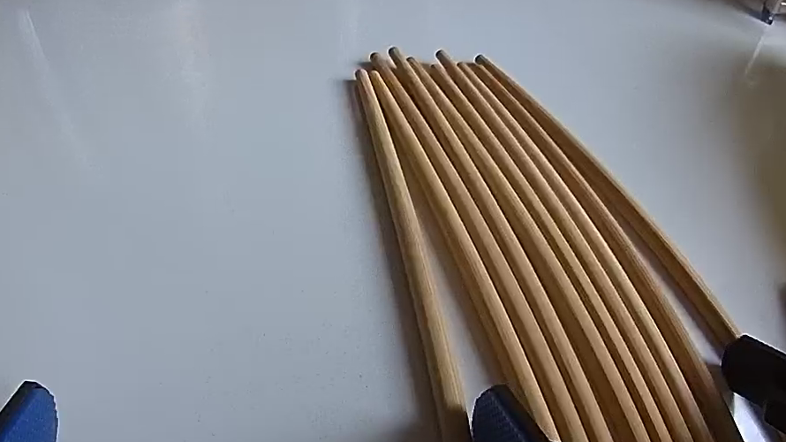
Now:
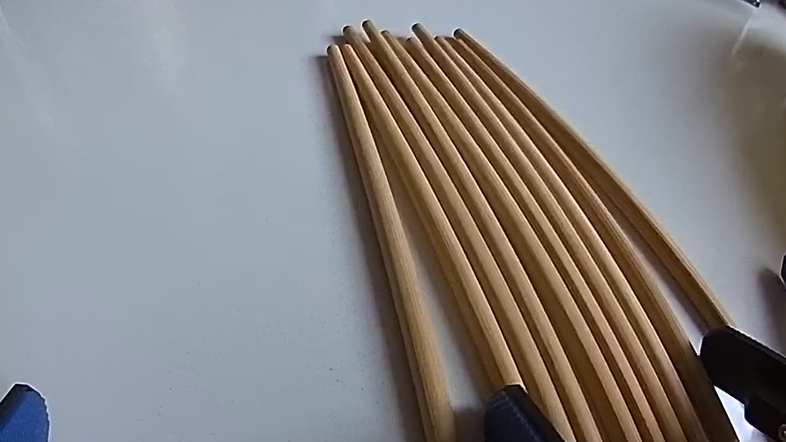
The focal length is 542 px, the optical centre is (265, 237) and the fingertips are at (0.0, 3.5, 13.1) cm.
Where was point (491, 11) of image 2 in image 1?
[510, 36]
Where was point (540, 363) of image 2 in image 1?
[557, 375]
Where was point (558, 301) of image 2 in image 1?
[573, 314]
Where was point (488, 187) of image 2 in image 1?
[508, 207]
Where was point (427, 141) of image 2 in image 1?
[451, 163]
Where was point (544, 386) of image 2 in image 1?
[561, 396]
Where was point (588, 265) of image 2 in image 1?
[602, 281]
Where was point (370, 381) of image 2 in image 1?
[391, 390]
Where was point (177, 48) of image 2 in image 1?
[210, 72]
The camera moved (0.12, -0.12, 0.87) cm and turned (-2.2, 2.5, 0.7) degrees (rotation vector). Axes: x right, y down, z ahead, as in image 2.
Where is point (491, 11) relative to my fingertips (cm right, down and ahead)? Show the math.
Same point in image 1: (510, 36)
Lens distortion: too large to triangulate
Estimated depth ≈ 20.6 cm
Right of the camera ≈ 9.8 cm
Down from the camera ≈ -9.8 cm
From the fingertips = (right, down, depth) - fingertips = (9.8, -9.8, 20.6) - (0.0, 3.5, 13.1) = (9.8, -13.3, 7.5) cm
Between the fingers? no
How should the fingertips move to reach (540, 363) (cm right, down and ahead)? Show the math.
Same point in image 1: (557, 375)
Lens distortion: too large to triangulate
Estimated depth ≈ 11.4 cm
Right of the camera ≈ 6.5 cm
Down from the camera ≈ 3.0 cm
From the fingertips = (right, down, depth) - fingertips = (6.5, 3.0, 11.4) - (0.0, 3.5, 13.1) = (6.5, -0.5, -1.7) cm
Between the fingers? no
